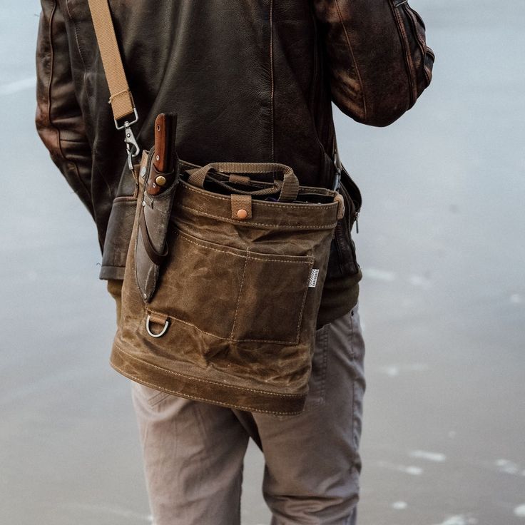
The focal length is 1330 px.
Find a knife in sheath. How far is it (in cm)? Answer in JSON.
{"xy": [156, 206], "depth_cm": 184.5}
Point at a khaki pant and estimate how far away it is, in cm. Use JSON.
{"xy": [284, 444], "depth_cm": 208.3}
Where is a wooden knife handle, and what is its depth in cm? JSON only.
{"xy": [163, 153], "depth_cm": 180.7}
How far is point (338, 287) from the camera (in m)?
2.032
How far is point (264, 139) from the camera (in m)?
1.937
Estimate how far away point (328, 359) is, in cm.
206.8
